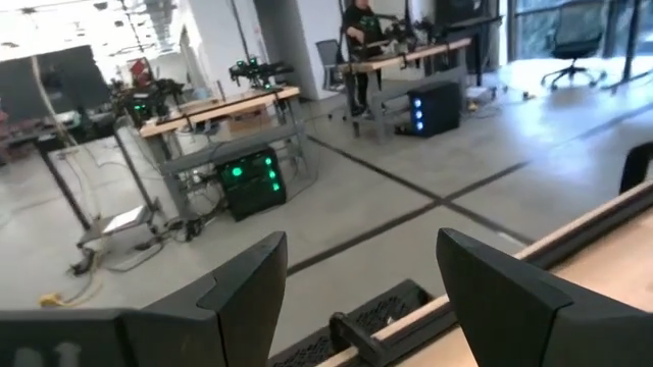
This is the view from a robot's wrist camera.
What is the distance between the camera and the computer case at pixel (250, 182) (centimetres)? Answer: 260.2
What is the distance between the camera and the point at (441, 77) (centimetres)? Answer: 345.8
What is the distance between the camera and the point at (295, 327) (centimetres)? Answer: 150.9
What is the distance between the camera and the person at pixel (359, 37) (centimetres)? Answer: 338.3
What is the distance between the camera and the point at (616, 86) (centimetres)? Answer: 366.7
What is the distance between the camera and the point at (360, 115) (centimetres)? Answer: 374.4
